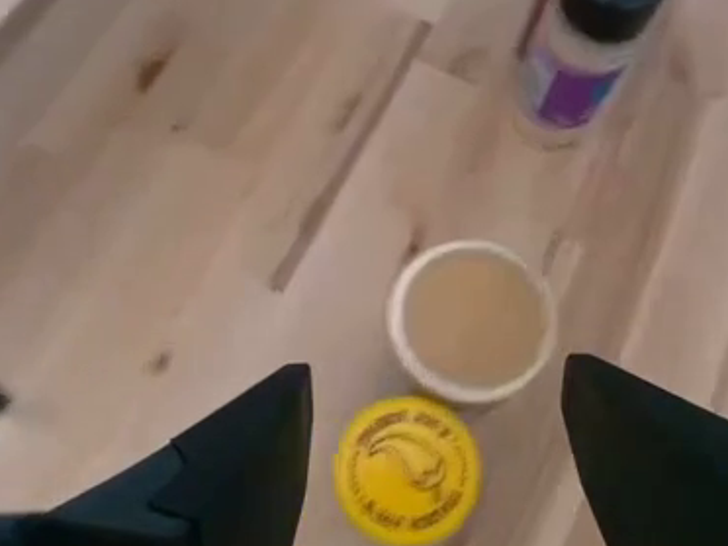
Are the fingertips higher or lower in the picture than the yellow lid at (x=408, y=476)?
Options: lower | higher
higher

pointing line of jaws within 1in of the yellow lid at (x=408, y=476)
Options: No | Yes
No

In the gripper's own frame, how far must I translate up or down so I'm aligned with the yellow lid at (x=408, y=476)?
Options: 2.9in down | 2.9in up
2.9in down

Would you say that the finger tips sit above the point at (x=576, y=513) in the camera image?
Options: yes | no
yes

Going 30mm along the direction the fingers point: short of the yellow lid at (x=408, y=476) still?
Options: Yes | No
Yes

